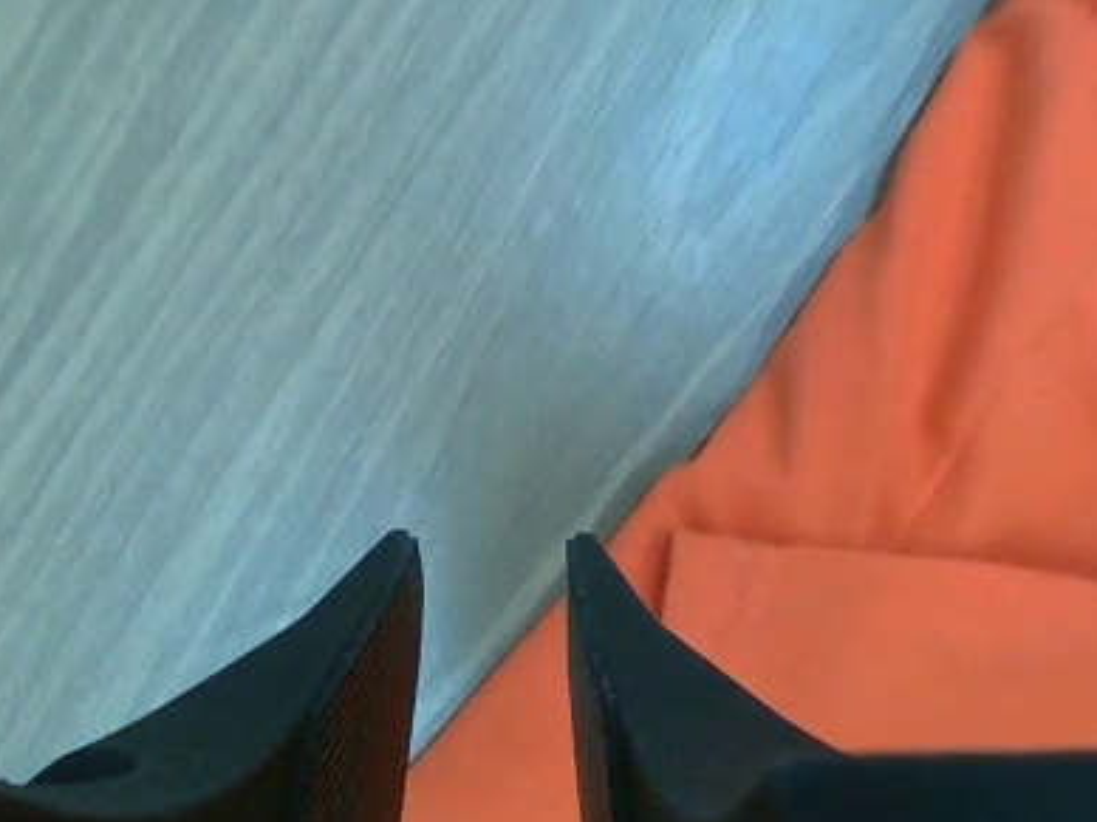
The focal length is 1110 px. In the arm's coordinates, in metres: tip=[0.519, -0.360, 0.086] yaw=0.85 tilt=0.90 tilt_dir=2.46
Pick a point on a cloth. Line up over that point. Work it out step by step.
Cloth: pixel (1070, 475)
Spot straight below the gripper: (521, 507)
Gap right in the picture ≈ 0.098 m
Gap up in the picture ≈ 0.006 m
Picture right, in the arm's axes = (cos(yaw), sin(yaw)) = (cos(0.85), sin(0.85)) = (0.660, 0.751)
Picture up, in the arm's axes = (-sin(yaw), cos(yaw)) = (-0.751, 0.660)
Move = gap right * picture right + gap up * picture up = 0.098 * (0.660, 0.751) + 0.006 * (-0.751, 0.660) = (0.060, 0.078) m
Target = tip + move = (0.519, -0.360) + (0.060, 0.078) = (0.579, -0.282) m
Length of the move = sqrt(0.060^2 + 0.078^2) = 0.098 m
Lined up already (within 0.02 m)? 0.098 >= 0.02, so no
